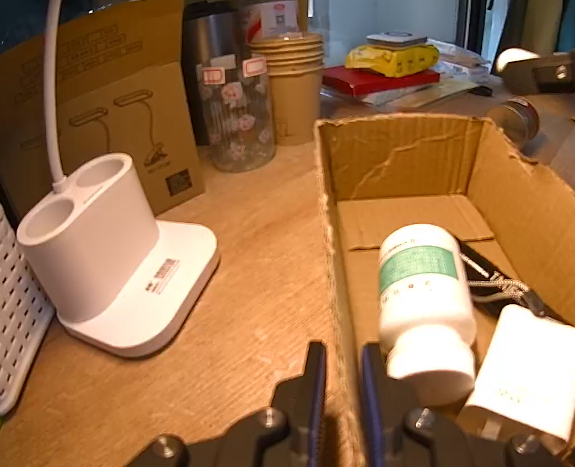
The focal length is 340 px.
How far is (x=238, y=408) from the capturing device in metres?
0.139

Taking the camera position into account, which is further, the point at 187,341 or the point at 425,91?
the point at 425,91

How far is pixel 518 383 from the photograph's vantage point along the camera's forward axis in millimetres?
96

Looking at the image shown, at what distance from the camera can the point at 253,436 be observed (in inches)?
2.68

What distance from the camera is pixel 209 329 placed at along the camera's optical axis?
176mm

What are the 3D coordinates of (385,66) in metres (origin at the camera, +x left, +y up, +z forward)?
(-0.124, 0.232, 0.410)

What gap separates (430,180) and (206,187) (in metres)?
0.190

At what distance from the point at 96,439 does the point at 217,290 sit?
11.3 centimetres

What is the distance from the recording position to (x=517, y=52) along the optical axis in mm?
131

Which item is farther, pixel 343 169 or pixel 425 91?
pixel 425 91

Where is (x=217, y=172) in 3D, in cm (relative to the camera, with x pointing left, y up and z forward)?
(6.8, 6.0, 32.0)

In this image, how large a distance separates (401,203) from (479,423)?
0.558 ft

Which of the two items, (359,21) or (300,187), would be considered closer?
(300,187)

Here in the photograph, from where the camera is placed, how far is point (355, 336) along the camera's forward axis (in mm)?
156

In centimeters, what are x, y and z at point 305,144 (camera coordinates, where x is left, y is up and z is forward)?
(-1.7, 9.4, 35.0)

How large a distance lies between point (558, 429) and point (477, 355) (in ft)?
0.204

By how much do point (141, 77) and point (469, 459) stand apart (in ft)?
0.881

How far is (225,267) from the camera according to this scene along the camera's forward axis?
21.3 centimetres

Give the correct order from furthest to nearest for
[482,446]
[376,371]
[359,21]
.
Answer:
[359,21]
[376,371]
[482,446]

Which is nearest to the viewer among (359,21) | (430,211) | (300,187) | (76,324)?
(76,324)

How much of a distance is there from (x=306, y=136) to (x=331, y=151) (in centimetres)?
13.3

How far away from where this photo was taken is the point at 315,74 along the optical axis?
307 millimetres

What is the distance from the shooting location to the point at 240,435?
0.224 feet
